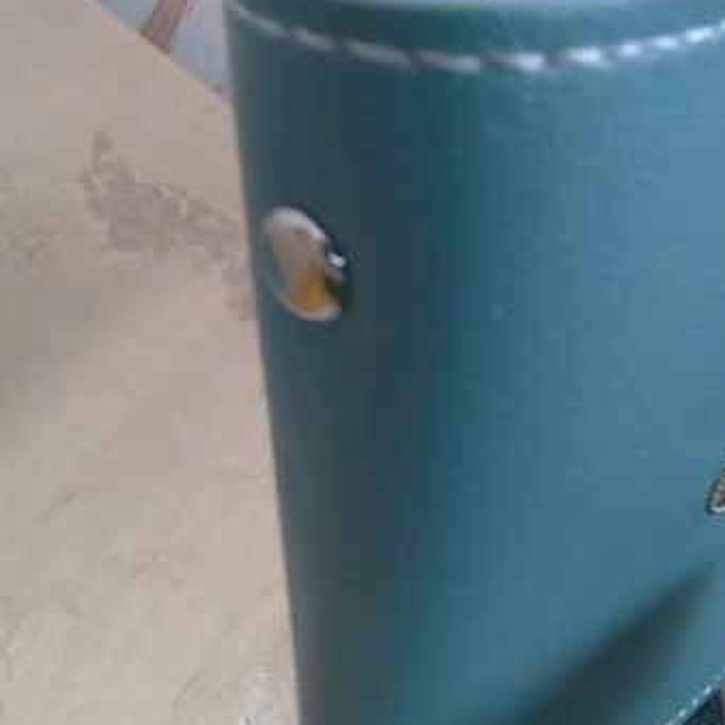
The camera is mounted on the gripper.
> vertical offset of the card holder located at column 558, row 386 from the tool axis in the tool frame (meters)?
0.044 m up
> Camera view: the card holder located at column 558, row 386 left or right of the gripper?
Right
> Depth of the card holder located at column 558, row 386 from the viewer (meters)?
0.055 m
